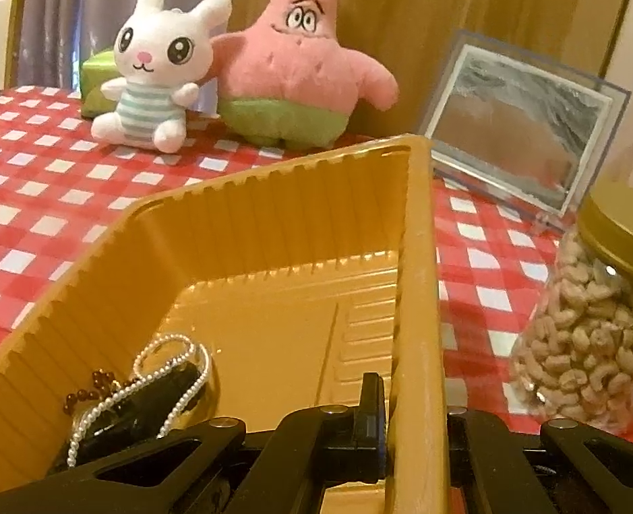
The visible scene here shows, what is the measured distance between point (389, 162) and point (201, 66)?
0.33 meters

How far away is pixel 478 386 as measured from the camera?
0.30 metres

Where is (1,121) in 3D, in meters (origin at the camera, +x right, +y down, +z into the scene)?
(-0.419, -0.175, 0.551)

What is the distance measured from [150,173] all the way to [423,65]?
35.5cm

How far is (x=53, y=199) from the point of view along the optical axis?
0.42m

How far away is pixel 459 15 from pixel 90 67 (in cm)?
45.7

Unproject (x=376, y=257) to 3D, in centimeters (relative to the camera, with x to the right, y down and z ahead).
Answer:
(3.2, 0.0, 27.0)

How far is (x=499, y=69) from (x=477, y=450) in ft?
1.72

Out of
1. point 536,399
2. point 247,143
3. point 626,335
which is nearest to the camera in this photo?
point 626,335

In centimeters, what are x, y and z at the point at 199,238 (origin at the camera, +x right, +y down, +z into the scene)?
(-7.0, -1.1, 29.5)

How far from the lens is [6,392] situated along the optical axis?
17.4cm

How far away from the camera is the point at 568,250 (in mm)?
264

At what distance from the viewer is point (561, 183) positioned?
47.8 cm

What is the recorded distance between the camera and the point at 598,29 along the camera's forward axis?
52.7 cm

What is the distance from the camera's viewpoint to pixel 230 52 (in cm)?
51.7

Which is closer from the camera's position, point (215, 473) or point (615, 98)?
point (215, 473)

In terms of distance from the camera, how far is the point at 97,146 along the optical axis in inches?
20.72

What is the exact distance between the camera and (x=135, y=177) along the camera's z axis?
0.47 m

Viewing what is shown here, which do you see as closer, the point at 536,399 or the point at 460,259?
the point at 536,399

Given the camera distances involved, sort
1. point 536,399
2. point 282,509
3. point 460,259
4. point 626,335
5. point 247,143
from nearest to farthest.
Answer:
point 282,509 < point 626,335 < point 536,399 < point 460,259 < point 247,143

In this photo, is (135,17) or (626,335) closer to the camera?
(626,335)

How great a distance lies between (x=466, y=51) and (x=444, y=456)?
53.9 centimetres

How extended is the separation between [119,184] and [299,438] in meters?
0.43
